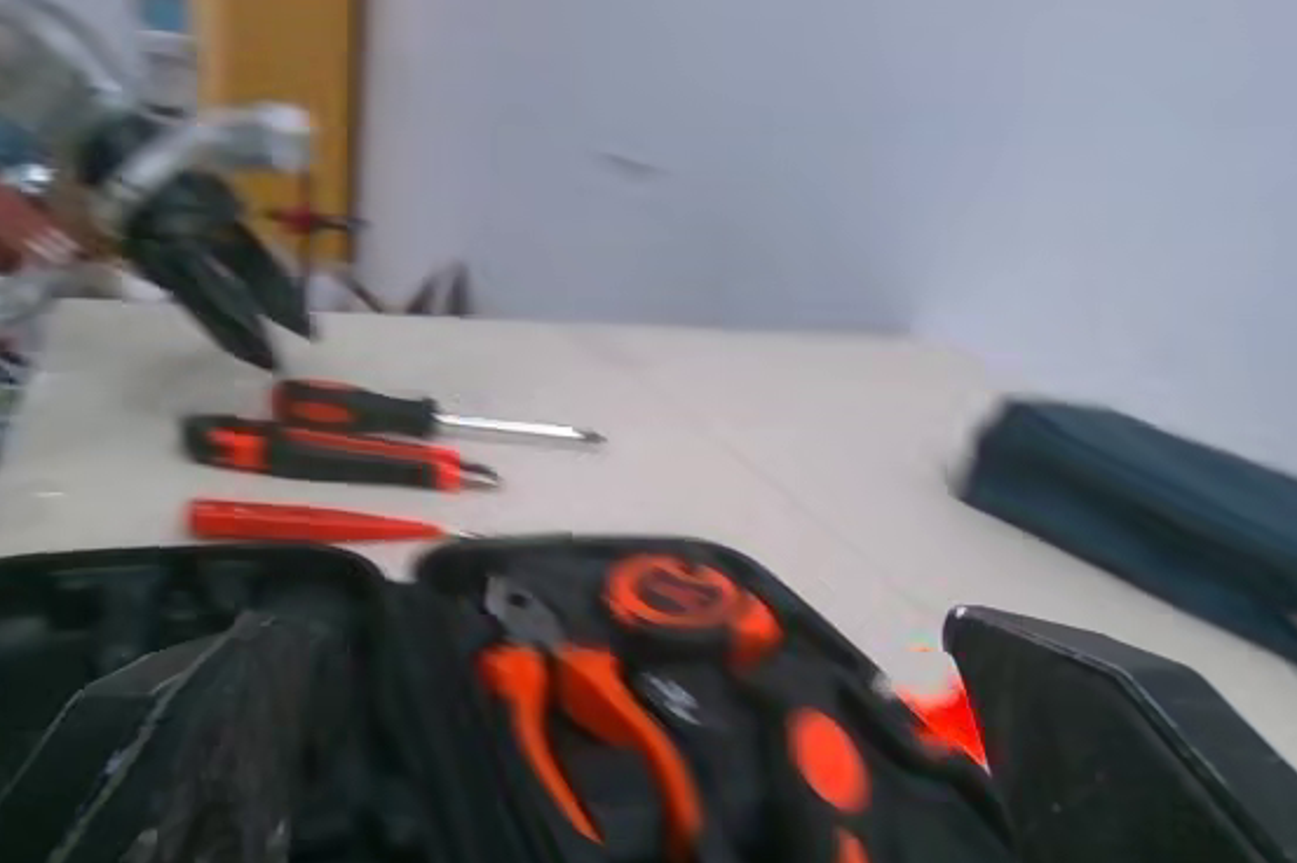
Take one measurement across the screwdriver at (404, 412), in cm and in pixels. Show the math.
Physical size ≈ 18.3 cm
Endpoints: (272, 399), (596, 433)
Apparent size = √((596 − 272)² + (433 − 399)²) = 326 px
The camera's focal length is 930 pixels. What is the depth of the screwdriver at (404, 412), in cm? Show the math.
Distance from the camera = focal length × physical size ÷ apparent size = 930 × 18.3 ÷ 326 = 52.2 cm
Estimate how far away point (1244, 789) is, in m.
0.061
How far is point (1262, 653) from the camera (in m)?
0.437
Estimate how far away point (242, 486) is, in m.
0.439
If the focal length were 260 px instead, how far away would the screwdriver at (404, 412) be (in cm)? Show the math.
Distance from the camera = focal length × physical size ÷ apparent size = 260 × 18.3 ÷ 326 = 14.6 cm
